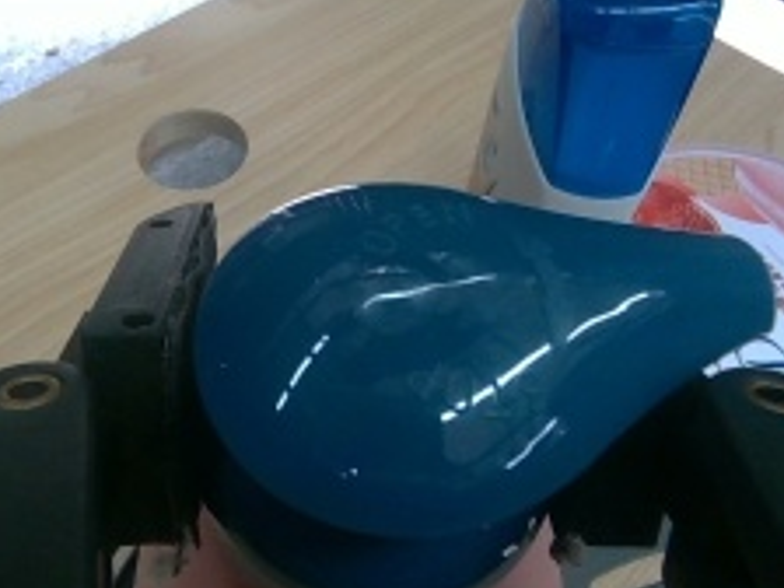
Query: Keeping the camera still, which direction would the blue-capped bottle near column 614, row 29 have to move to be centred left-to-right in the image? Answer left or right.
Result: left
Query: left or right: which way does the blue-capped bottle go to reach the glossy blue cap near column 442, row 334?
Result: left
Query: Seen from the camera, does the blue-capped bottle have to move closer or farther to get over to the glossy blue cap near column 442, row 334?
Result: closer
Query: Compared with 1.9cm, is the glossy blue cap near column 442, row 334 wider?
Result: Yep
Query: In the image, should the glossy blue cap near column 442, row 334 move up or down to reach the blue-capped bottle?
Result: up
